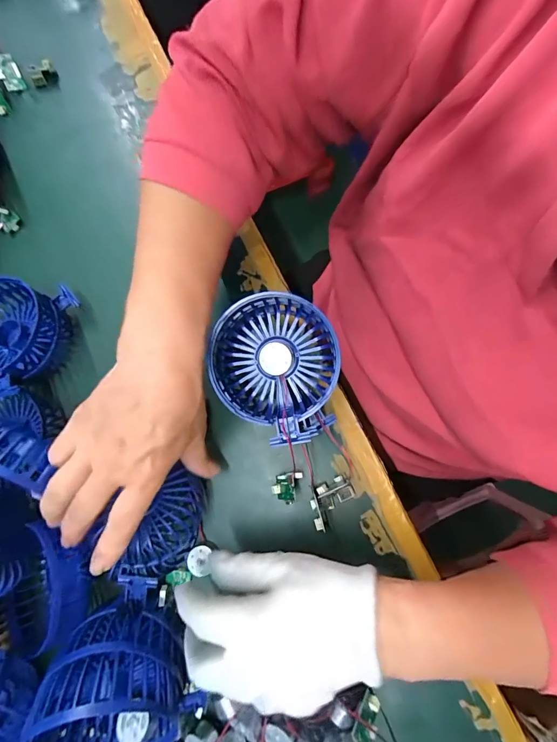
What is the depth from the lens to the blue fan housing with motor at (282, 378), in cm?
25.7
